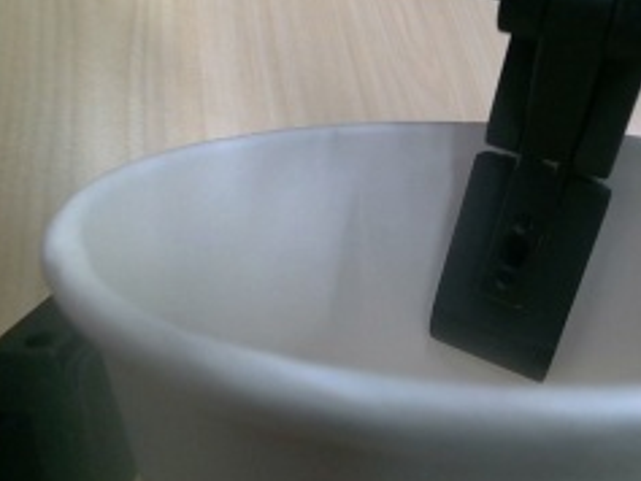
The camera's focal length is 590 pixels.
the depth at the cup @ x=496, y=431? ~41 millimetres
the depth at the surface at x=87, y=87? ~208 millimetres
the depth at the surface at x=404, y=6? ~358 millimetres
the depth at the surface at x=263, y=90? ~253 millimetres
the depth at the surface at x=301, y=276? ~114 millimetres
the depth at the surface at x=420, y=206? ~126 millimetres
